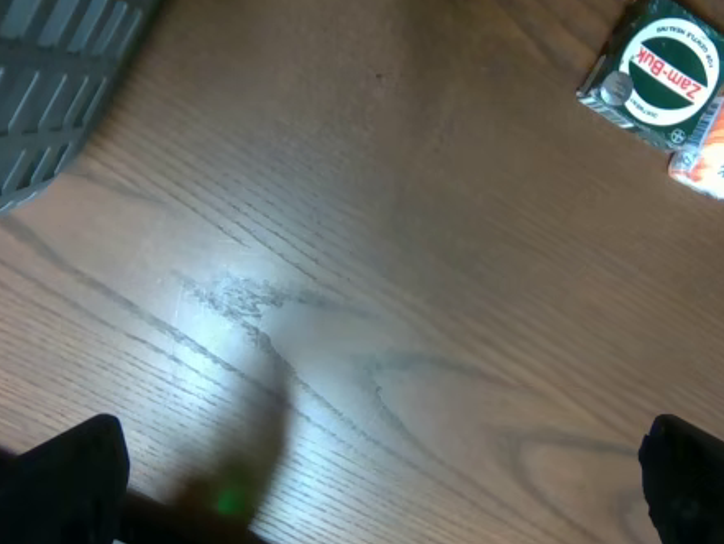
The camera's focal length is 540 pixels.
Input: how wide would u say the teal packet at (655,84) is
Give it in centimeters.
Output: 7.0cm
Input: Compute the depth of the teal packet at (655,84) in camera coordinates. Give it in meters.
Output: 0.288m
